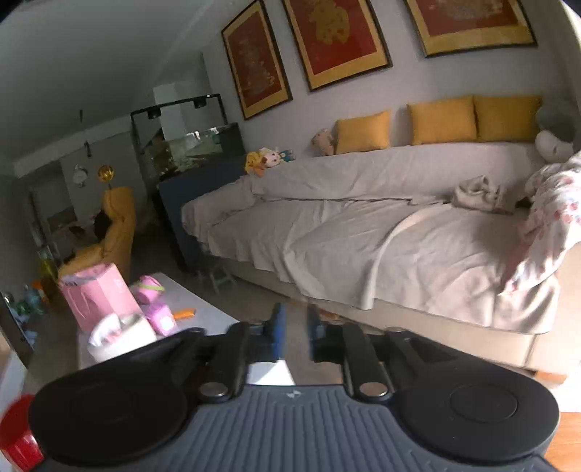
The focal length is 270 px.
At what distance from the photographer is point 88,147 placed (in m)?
3.478

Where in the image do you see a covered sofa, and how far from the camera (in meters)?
[363, 232], 1.106 meters

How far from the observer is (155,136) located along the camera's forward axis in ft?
7.769

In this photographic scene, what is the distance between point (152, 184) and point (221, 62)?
1.456m

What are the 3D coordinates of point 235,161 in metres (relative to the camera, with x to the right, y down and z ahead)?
(-0.554, -0.803, 2.416)

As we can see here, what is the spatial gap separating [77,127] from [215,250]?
3854 millimetres

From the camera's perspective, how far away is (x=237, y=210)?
213.2cm

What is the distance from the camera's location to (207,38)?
7.085 ft

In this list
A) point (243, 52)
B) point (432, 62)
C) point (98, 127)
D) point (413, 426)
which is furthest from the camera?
point (98, 127)

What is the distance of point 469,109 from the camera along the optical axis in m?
1.057

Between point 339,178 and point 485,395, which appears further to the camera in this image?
point 339,178

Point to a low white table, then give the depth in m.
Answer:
[203,309], 0.917 m

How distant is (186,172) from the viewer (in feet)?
7.015

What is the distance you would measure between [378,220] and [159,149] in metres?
2.156

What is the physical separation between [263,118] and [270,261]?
1.465 m

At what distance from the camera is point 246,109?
7.578ft

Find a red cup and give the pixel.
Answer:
(18, 436)

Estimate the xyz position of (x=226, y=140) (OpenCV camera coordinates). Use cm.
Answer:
(-68.2, -106.2, 249.1)

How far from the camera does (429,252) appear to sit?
83.9 centimetres

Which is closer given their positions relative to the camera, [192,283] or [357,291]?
[357,291]
